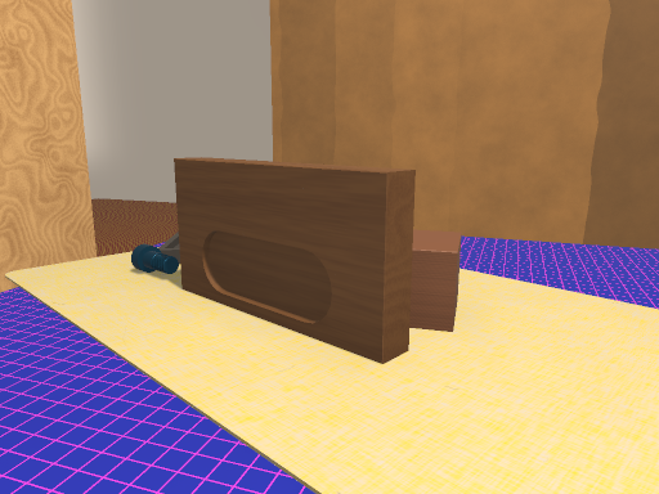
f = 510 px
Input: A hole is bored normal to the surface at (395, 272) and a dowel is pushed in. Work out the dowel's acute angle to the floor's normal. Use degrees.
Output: 90°
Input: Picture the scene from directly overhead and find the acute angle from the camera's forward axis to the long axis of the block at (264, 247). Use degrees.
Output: 47°
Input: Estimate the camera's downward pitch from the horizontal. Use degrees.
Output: 13°
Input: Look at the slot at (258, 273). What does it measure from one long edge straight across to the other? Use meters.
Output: 0.047 meters
